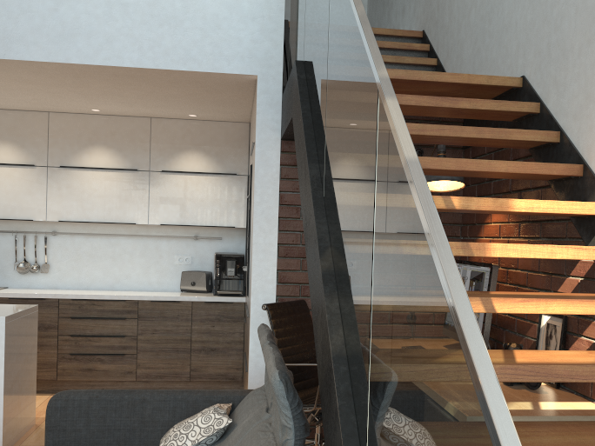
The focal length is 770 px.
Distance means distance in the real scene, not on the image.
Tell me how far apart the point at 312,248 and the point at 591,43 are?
155cm

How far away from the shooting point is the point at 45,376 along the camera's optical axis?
657cm

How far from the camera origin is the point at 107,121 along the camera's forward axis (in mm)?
6899

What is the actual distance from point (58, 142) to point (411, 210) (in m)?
5.95

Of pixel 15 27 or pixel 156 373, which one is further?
pixel 156 373

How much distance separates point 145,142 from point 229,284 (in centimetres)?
145

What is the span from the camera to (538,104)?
3.74m

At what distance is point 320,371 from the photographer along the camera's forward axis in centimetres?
237

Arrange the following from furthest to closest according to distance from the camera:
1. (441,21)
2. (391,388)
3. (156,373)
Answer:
(156,373)
(441,21)
(391,388)

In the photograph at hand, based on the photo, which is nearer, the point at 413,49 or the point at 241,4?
the point at 241,4

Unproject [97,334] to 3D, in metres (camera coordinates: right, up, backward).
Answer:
(-1.68, -0.94, -6.60)

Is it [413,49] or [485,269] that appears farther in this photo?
[413,49]

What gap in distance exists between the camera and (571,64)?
3.42 meters

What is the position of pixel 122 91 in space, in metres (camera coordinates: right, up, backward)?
(-1.26, 0.95, -5.73)

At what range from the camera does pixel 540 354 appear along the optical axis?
239 cm

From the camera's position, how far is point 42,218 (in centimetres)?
684

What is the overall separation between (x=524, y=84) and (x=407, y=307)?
2860mm

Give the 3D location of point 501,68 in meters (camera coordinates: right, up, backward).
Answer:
(1.16, 0.88, -4.36)

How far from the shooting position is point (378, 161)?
5.77 ft

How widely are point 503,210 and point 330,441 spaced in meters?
1.28

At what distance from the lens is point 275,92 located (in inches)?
194

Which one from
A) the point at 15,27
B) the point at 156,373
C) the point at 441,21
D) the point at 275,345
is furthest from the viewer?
the point at 156,373

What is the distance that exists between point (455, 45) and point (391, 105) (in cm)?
392
